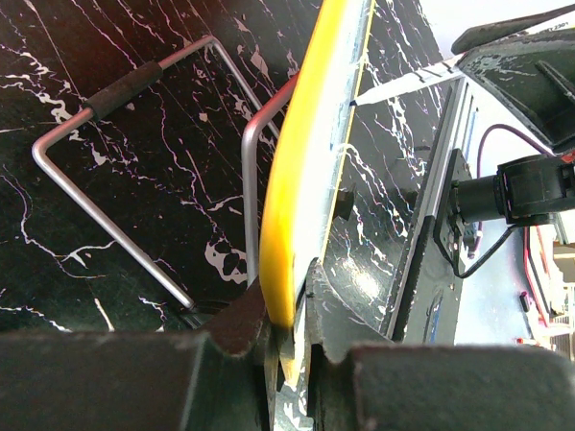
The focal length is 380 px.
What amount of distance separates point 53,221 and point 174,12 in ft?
0.507

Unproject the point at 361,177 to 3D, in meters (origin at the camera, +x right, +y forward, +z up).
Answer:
(0.075, 0.381, 0.039)

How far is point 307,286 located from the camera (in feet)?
0.415

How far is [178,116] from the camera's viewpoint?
0.233 m

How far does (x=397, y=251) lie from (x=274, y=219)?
1.207ft

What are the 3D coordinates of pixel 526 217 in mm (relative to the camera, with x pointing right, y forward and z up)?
(304, 467, -2)

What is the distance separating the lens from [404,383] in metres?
0.036

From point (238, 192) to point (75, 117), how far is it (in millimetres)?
107

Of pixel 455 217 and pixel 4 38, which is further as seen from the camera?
pixel 455 217

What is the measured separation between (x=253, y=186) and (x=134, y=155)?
0.084m

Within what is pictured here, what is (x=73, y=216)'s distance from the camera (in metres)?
0.180

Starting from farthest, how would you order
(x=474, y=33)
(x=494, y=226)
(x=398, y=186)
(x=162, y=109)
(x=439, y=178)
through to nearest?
(x=494, y=226)
(x=439, y=178)
(x=398, y=186)
(x=162, y=109)
(x=474, y=33)

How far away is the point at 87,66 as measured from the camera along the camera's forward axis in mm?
197

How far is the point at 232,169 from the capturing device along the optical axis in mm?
258

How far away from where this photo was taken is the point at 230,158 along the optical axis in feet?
0.847

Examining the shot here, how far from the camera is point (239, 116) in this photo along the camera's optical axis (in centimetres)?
27.0

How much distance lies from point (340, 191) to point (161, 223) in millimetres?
173

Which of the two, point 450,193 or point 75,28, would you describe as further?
point 450,193

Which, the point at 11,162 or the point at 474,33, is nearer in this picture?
the point at 11,162

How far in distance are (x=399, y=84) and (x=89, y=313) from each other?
7.88 inches

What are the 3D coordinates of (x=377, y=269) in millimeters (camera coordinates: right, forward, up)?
(91, 376, -54)

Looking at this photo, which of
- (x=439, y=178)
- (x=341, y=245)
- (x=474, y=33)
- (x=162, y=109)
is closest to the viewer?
(x=474, y=33)

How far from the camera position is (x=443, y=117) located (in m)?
0.598
